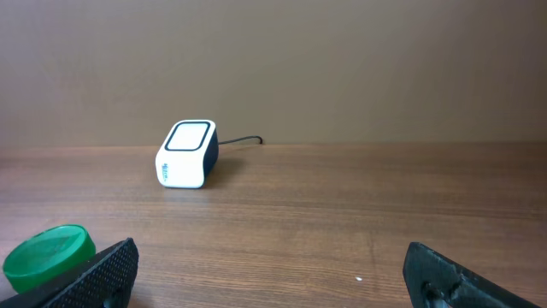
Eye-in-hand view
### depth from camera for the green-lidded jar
25.2 centimeters

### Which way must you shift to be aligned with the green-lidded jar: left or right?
left

